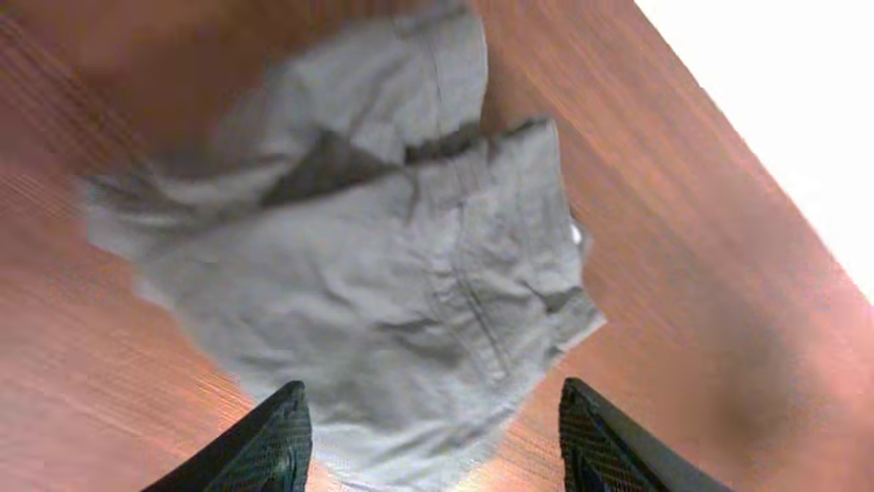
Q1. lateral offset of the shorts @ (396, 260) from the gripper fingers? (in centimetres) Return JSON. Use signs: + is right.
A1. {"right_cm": -2.5}

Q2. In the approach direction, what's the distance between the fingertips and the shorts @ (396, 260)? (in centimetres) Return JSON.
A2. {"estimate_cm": 16.5}

